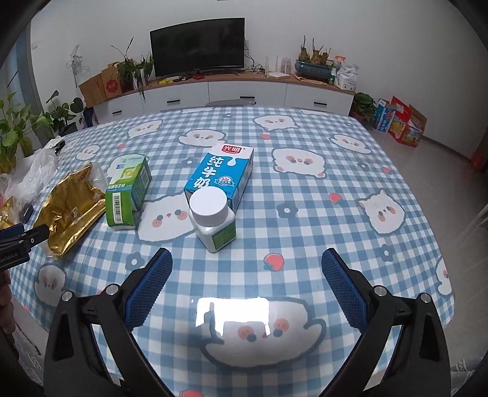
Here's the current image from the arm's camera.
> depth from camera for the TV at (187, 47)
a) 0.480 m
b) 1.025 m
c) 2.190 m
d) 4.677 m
b
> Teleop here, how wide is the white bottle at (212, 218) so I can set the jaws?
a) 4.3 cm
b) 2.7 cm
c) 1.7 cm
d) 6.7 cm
a
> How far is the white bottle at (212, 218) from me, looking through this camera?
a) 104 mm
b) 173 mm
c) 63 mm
b
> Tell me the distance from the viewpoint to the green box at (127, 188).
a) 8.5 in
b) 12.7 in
a
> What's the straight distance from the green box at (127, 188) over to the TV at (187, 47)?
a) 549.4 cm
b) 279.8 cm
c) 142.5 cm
c
